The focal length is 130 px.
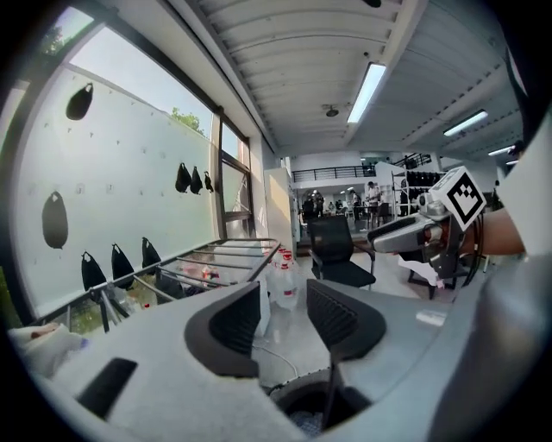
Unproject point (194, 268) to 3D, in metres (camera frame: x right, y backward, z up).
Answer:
(-0.861, -1.134, -0.502)

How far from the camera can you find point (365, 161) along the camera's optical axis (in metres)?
3.485

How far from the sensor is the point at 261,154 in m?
2.227

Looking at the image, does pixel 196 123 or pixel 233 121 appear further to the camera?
pixel 233 121

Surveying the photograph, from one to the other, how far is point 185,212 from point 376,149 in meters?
4.264

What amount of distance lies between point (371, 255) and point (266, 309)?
107.5cm

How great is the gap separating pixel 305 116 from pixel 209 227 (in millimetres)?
2527

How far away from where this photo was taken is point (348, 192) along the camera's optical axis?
3715 mm

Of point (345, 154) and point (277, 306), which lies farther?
point (345, 154)

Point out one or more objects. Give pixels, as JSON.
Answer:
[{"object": "basket", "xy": [316, 413]}]

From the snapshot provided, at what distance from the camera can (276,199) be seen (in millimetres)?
2225

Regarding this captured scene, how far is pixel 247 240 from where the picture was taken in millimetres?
772

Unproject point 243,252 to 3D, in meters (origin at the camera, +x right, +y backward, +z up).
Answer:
(-0.249, -0.866, -0.236)

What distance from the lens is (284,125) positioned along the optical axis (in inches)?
93.97

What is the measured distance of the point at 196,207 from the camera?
1153 millimetres

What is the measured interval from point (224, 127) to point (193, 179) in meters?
1.151

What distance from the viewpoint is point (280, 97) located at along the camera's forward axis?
5.228ft

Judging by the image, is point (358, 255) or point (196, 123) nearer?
point (196, 123)
